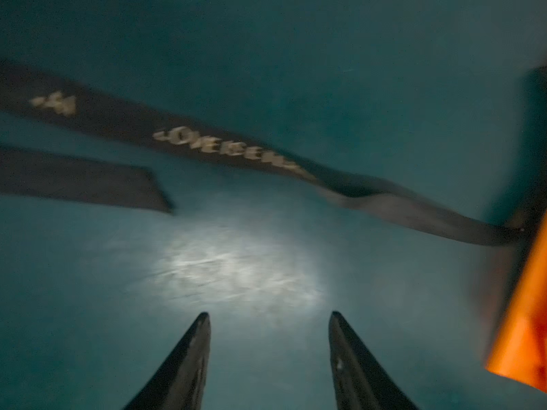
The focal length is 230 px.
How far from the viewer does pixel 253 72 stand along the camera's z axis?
151mm

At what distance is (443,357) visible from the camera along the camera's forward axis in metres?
0.274

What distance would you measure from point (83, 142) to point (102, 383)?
0.159 m

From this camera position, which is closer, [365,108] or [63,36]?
[63,36]

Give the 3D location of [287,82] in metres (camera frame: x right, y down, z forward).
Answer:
(0.010, -0.080, 0.159)

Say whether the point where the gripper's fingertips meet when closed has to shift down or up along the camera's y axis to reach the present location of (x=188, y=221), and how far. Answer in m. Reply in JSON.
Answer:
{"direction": "up", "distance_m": 0.037}

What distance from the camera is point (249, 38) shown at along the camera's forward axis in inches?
5.75

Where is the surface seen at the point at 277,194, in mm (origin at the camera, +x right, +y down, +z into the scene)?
(3, -8, 174)

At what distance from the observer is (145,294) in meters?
0.161

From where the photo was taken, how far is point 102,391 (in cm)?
16.7

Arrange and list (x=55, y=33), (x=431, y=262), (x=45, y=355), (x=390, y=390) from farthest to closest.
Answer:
(x=431, y=262) → (x=45, y=355) → (x=55, y=33) → (x=390, y=390)

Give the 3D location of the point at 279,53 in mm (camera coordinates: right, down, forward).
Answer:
(4, -96, 153)

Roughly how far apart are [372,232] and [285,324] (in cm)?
10.7

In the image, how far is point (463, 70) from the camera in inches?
7.84

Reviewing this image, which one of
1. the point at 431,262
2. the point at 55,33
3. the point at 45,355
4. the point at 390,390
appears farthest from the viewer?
the point at 431,262

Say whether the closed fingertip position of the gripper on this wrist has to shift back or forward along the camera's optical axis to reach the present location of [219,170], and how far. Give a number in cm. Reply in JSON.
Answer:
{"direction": "forward", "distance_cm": 6.3}

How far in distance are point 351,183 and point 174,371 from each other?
6.57 inches

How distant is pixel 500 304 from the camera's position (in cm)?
28.4

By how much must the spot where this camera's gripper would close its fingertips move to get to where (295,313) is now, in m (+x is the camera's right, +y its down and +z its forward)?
(0.022, 0.039, 0.106)

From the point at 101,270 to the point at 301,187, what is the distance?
148 mm

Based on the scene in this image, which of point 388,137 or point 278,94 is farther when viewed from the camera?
point 388,137

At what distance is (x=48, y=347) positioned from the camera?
0.151 meters

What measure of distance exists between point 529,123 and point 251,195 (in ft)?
0.951

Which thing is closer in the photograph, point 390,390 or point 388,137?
point 390,390

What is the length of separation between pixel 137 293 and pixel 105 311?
0.90 inches

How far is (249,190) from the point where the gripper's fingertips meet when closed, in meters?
0.094

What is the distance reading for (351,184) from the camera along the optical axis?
191mm
